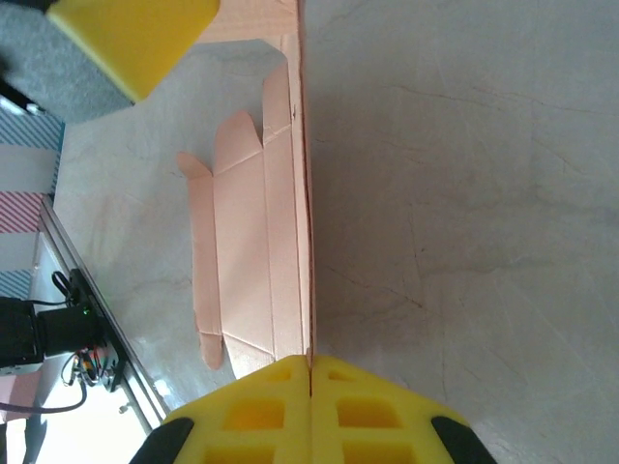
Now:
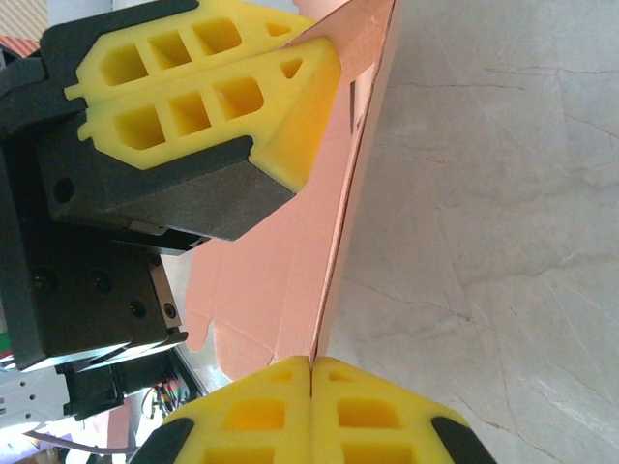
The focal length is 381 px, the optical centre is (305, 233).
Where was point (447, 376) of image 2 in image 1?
[392, 356]
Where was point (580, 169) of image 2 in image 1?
[537, 186]
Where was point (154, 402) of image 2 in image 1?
[74, 368]
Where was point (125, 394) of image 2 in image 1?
[45, 356]
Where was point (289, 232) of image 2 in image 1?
[261, 207]
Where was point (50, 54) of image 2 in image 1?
moved
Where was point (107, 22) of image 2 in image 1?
moved
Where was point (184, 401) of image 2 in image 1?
[110, 369]
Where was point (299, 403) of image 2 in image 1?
on the gripper
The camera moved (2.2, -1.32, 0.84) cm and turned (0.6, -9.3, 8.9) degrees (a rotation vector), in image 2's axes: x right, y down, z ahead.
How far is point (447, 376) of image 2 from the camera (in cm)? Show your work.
In image 1: (392, 356)
Lens distortion: small
With the camera's turn undone = (392, 356) rotated by (-0.6, 9.3, -8.9) degrees = (480, 347)
Parallax in x = 480 − 447 = 33 px
Pixels from centre = 480 − 305 = 175 px
Depth = (focal length × move right − pixels from centre × move ahead) / parallax = (381 × 2.2 − 175 × 0.84) / 33 = (838.2 − 147) / 33 = 691.2 / 33 = 20.9 cm
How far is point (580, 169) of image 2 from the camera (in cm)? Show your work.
In image 1: (537, 186)
Lens distortion: small
With the camera's turn undone = (537, 186) rotated by (-0.6, 9.3, -8.9) degrees = (620, 140)
Parallax in x = 620 − 580 = 40 px
Pixels from centre = 620 − 305 = 315 px
Depth = (focal length × move right − pixels from centre × move ahead) / parallax = (381 × 2.2 − 315 × 0.84) / 40 = (838.2 − 264.6) / 40 = 573.6 / 40 = 14.3 cm
